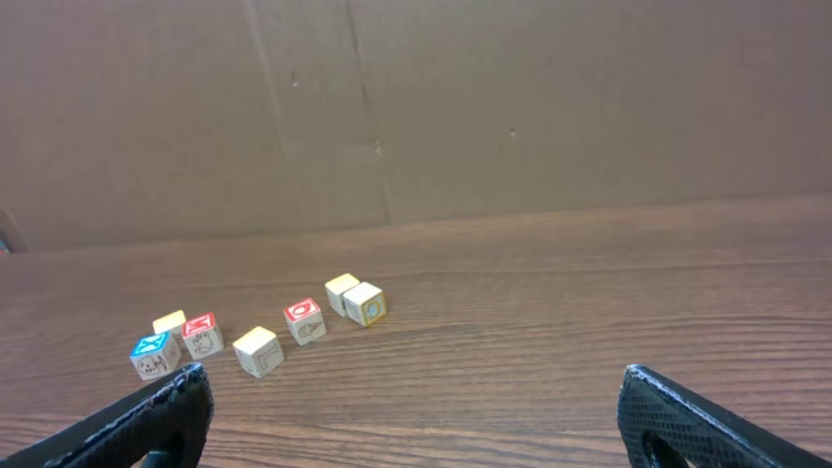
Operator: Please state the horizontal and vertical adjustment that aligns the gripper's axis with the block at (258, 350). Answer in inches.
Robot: Left 5.5 in, down 7.1 in.
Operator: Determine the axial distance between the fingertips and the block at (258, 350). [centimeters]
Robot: 22.5 cm.
